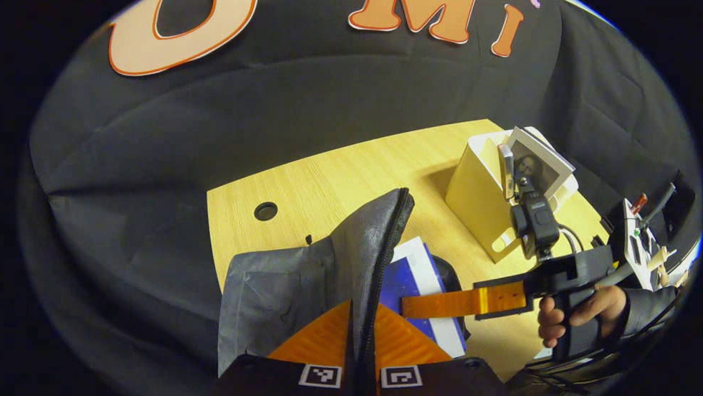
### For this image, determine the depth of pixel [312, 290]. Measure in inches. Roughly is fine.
14in

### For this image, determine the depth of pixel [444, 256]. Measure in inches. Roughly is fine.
17in

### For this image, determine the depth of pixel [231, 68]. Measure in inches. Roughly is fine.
13in

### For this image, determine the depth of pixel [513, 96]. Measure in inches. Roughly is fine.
30in

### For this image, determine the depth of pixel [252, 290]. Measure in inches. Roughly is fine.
13in

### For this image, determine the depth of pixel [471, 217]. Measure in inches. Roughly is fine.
19in

